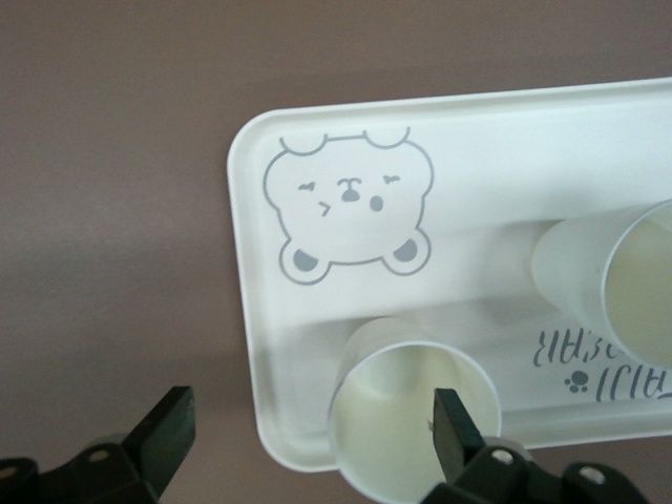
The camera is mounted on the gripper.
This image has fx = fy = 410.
What's the fingertip-to-target distance if the target is the cup located at x=393, y=364? Use a full sentence.
The Euclidean distance from the gripper fingertips to the cup located at x=393, y=364 is 4.1in.

fingertips to the tray located at x=406, y=209, forward component along the approach axis only? Use a full sentence.
The approach-axis offset between the TCP and the tray located at x=406, y=209 is 3.6in.

State the lateral offset of the tray located at x=406, y=209 with respect to the gripper tips. Use a full sentence.
Taken left-right from the claw, the tray located at x=406, y=209 is located 2.0in right.

wrist cam says up or down from the gripper's centerline for the tray located at x=406, y=209? Use a full sentence.
For the fingers to point right at the tray located at x=406, y=209, the wrist-cam view says move up.

